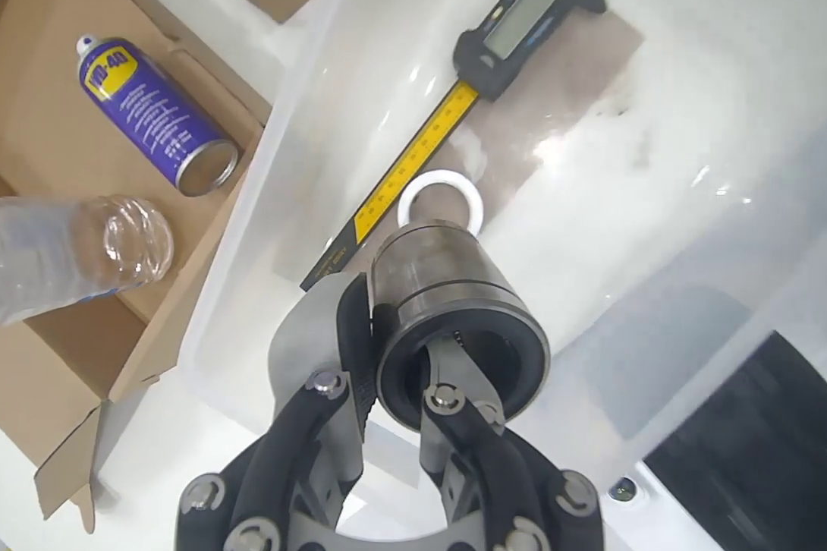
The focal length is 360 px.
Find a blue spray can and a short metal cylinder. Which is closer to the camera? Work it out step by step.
Blue spray can: at (148, 114), depth ≈ 19.9 cm
Short metal cylinder: at (450, 290), depth ≈ 11.4 cm
Depths: 11.4 < 19.9
Closer to the camera: short metal cylinder
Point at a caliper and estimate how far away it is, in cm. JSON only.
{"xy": [507, 29], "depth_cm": 17.5}
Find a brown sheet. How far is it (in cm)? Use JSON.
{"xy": [576, 77], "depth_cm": 18.9}
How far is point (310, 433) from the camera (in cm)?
8.4
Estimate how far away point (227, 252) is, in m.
0.16
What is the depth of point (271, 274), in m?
0.26
